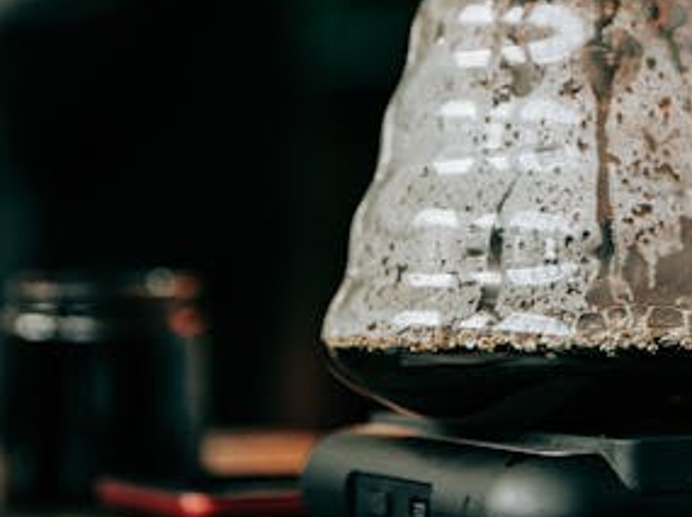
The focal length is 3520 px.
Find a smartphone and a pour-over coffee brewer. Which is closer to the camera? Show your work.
Smartphone: pixel (205, 498), depth ≈ 86.3 cm
Pour-over coffee brewer: pixel (615, 25), depth ≈ 74.9 cm
Comparison: 74.9 < 86.3
Closer: pour-over coffee brewer
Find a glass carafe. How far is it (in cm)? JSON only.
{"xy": [596, 178], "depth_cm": 73.5}
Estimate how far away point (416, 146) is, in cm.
75.9
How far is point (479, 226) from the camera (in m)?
0.735
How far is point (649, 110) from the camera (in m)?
0.744
